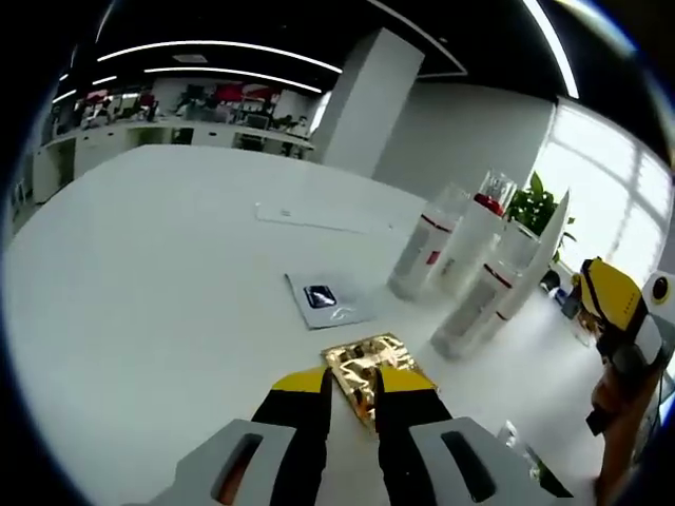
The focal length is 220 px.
(1) What's nearer the camera in this picture, the spot at (278, 389) or the spot at (400, 278)?
Solution: The spot at (278, 389)
(2) Which sits further from the lens, the spot at (195, 425) or the spot at (523, 331)?
Solution: The spot at (523, 331)
(3) Guess how far the spot at (175, 277) is from the lens.
Solution: Approximately 13.4 cm
(4) Depth of the spot at (179, 383) from the viewer?
Solution: Approximately 7.9 cm
(5) what depth is the spot at (350, 122) at
Solution: Approximately 218.5 cm
